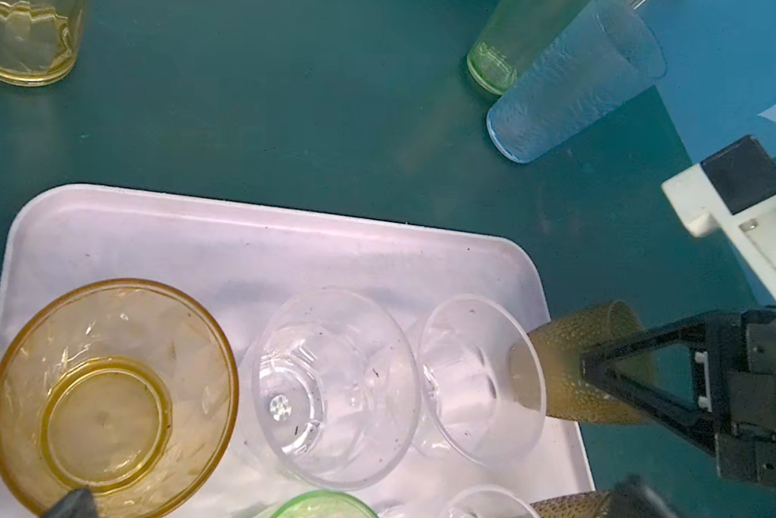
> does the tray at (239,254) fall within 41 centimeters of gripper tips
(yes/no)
Yes.
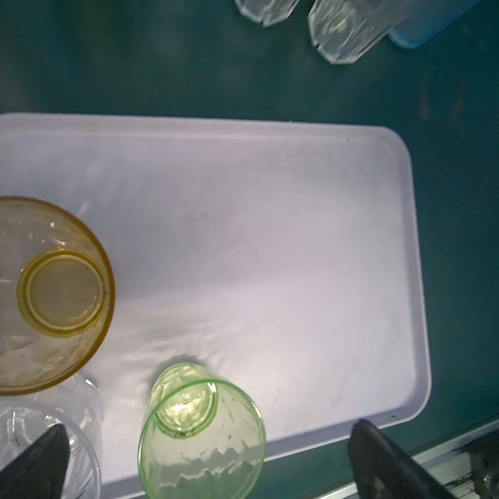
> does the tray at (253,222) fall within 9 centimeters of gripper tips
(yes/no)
No.
